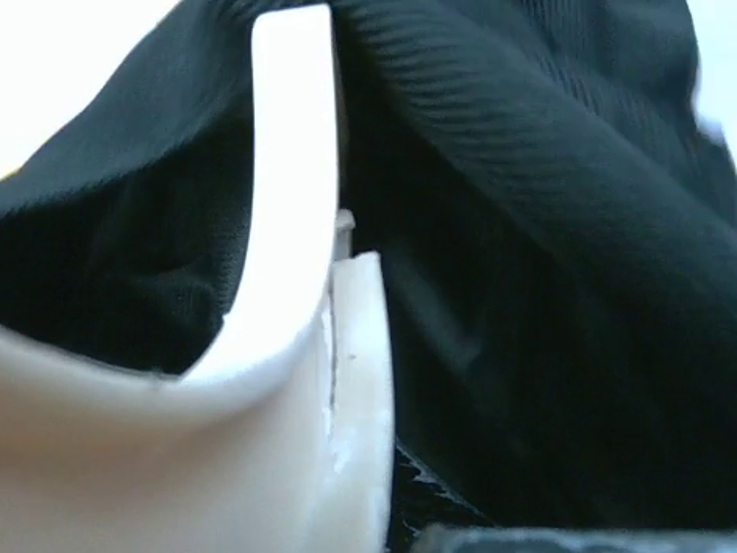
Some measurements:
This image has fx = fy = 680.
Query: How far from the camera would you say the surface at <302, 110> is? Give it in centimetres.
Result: Around 8.7 cm.
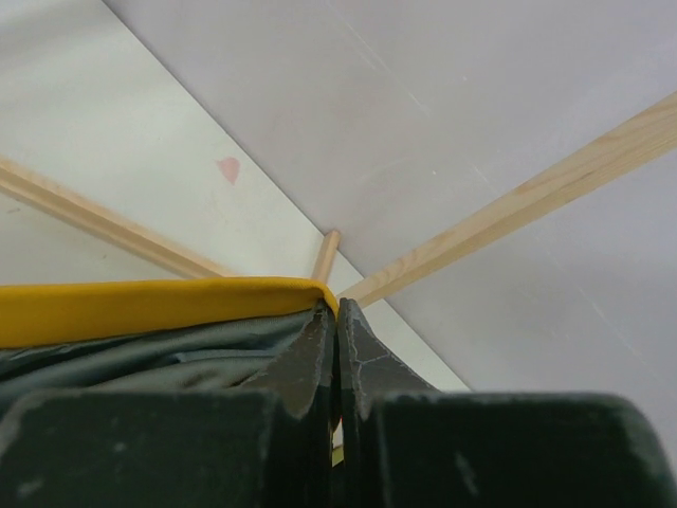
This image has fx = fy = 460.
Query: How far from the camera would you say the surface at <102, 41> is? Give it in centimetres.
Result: Around 55.6 cm.
